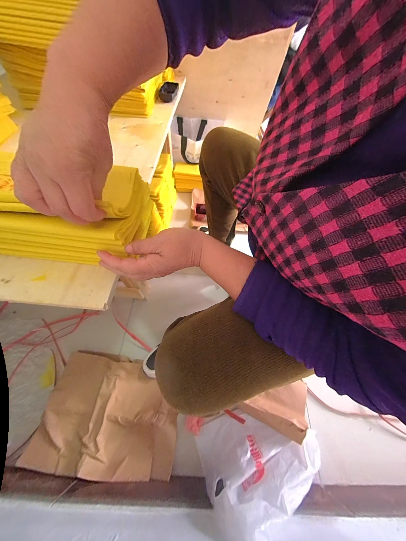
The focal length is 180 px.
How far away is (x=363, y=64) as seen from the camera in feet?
0.40

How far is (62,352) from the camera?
58.2 centimetres

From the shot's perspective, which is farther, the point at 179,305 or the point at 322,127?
the point at 179,305

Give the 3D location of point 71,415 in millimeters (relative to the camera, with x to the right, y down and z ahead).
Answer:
(-370, 408, 515)

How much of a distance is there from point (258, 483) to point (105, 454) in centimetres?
38.4

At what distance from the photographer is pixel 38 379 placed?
1.881ft

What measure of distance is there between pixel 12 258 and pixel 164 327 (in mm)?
457

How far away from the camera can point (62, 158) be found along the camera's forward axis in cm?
15.9

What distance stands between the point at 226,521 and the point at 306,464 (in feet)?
0.72

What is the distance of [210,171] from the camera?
1.742 feet

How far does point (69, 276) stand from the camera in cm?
28.9

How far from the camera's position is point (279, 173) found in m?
0.18

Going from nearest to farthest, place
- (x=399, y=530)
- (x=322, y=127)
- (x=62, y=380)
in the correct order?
(x=322, y=127) < (x=399, y=530) < (x=62, y=380)

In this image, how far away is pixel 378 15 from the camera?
0.11m

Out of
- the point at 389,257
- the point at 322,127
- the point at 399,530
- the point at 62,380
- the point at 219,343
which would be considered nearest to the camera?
the point at 389,257

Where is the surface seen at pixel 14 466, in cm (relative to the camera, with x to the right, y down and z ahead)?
(-47.7, 49.6, 46.5)

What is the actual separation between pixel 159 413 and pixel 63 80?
682 mm

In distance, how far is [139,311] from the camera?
675mm

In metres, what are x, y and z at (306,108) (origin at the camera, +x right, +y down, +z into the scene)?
(0.093, -0.145, 0.164)

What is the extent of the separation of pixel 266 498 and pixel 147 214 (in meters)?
0.60

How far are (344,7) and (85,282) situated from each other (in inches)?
14.70

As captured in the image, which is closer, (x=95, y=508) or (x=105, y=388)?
(x=95, y=508)

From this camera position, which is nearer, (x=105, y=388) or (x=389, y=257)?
(x=389, y=257)
